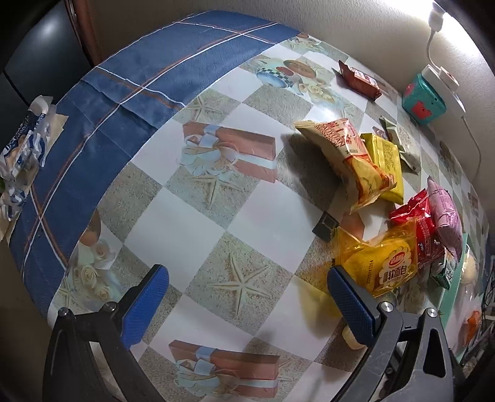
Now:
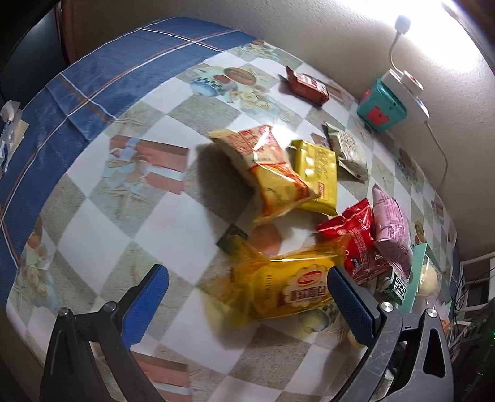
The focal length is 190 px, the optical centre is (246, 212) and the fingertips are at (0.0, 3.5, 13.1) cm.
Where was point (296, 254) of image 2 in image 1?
[381, 239]
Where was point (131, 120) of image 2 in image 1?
[203, 107]
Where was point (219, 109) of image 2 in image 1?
[292, 100]
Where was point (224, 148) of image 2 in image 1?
[313, 138]
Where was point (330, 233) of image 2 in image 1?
[399, 220]
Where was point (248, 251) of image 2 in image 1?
[348, 237]
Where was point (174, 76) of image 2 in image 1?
[236, 66]
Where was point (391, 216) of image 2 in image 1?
[446, 205]
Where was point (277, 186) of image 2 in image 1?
[369, 176]
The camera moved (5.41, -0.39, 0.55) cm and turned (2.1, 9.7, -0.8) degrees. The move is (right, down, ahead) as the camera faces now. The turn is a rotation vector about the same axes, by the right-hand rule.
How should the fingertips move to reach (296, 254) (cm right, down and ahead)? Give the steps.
Match in image 1: (381, 239)
Lens distortion: too large to triangulate
Depth ≈ 15.0 cm
Right of the camera ≈ 4.1 cm
Down from the camera ≈ 3.4 cm
Offset = (right, down, depth) - fingertips = (4.1, 3.4, 15.0) - (0.0, 3.5, 13.1) = (4.1, -0.1, 1.9) cm
Would the fingertips close on that exact spot? no
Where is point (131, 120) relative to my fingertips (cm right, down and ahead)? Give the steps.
Match in image 1: (203, 107)
Lens distortion: too large to triangulate
Depth ≈ 16.3 cm
Right of the camera ≈ -12.7 cm
Down from the camera ≈ -10.1 cm
Offset = (right, down, depth) - fingertips = (-12.7, -10.1, 16.3) - (0.0, 3.5, 13.1) = (-12.7, -13.6, 3.2) cm
Would the fingertips close on that exact spot? no
